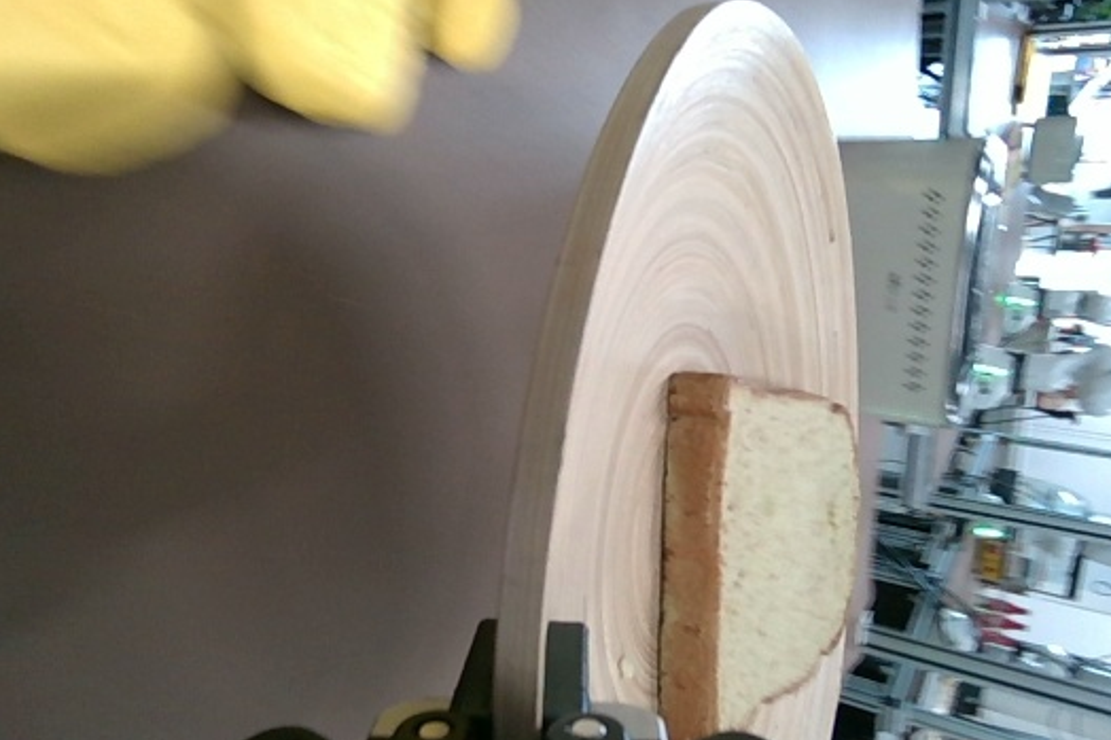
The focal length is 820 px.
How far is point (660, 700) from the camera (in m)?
0.245
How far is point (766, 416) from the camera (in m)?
0.267
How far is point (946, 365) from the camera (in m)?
0.670
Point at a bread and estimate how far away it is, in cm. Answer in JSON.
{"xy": [760, 465], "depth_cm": 26.4}
